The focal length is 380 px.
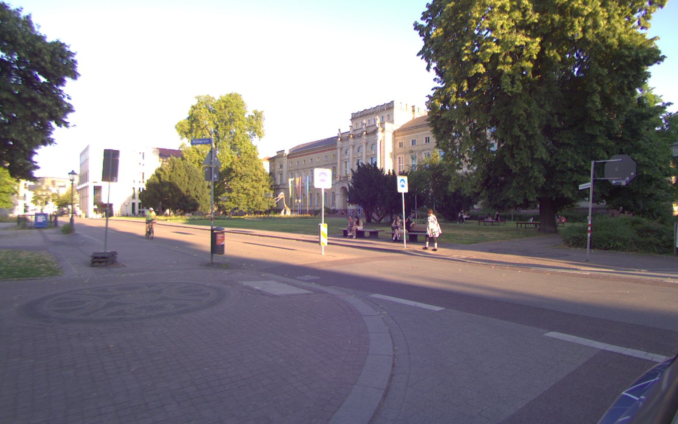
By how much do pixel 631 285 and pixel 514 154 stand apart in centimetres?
1718

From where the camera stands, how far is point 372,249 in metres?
16.1

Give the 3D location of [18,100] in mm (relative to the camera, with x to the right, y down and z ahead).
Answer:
(-8691, -2896, 10008)

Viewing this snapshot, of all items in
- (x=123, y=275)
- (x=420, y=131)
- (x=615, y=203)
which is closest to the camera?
(x=123, y=275)

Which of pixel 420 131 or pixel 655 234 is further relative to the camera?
pixel 420 131

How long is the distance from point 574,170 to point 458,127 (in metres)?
6.65

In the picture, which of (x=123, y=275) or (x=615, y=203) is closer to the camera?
(x=123, y=275)

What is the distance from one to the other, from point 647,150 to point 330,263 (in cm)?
1889

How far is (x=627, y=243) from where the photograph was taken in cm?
1511

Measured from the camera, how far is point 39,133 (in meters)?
10.5

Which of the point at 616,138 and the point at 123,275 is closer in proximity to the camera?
the point at 123,275

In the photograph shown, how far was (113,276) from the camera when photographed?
8.07 meters

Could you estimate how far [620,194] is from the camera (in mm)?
22554

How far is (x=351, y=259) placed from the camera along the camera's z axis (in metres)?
12.1

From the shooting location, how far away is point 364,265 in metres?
10.6

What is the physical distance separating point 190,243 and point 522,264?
14.1m

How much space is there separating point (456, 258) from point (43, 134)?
556 inches

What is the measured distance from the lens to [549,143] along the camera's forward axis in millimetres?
23826

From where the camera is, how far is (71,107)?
11.2m

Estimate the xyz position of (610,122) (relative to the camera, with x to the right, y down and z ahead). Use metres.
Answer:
(14.45, -4.59, 20.44)

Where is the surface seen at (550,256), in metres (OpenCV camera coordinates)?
(7.33, 1.49, 13.32)

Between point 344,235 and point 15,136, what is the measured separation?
15.9 meters

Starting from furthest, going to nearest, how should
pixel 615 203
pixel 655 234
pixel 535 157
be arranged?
1. pixel 615 203
2. pixel 535 157
3. pixel 655 234
